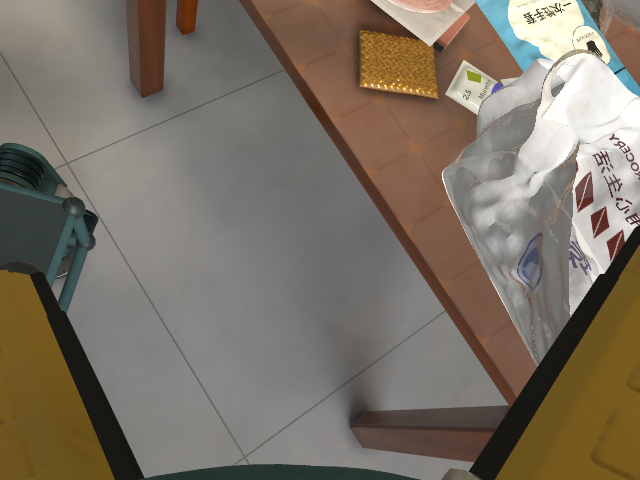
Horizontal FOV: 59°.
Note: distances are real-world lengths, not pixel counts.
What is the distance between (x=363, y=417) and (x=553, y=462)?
4.370 feet

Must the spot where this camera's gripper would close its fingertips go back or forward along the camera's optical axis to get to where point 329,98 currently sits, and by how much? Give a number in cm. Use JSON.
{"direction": "forward", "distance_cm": 56.0}

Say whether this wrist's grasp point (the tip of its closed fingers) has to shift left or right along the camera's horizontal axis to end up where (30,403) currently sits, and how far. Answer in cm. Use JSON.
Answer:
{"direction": "left", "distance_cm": 4.2}

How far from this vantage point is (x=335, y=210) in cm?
150.8

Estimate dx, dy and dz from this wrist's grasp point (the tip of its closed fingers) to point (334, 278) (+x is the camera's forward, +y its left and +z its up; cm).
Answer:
(133.3, -3.5, -8.6)

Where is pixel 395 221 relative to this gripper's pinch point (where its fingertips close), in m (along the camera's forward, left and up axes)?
(0.548, -0.086, 0.034)

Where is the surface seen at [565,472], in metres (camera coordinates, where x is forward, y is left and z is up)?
(0.060, -0.026, -0.025)

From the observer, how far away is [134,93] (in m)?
1.449

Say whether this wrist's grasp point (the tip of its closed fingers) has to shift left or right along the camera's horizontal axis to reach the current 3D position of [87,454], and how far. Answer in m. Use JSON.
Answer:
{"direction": "left", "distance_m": 0.032}

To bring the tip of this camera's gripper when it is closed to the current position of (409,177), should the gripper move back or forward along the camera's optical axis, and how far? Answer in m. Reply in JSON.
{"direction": "forward", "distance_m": 0.558}

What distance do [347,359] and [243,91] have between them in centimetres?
76.2

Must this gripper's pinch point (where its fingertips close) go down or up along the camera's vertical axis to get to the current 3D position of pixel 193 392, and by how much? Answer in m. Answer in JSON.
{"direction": "down", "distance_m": 0.331}

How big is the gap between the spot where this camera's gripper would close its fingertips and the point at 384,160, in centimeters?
57.1

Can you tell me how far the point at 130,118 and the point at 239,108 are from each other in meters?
0.281

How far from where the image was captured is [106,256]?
1312 millimetres

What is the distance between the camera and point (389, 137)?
2.247 feet

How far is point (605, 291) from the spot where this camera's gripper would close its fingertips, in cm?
5.2

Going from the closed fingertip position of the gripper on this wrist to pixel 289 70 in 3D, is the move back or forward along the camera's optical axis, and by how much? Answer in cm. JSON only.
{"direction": "forward", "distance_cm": 58.1}

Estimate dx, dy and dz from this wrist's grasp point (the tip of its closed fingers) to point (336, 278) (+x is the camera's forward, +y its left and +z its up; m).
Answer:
(1.334, -0.040, -0.086)

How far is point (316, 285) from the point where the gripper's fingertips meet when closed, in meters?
1.318
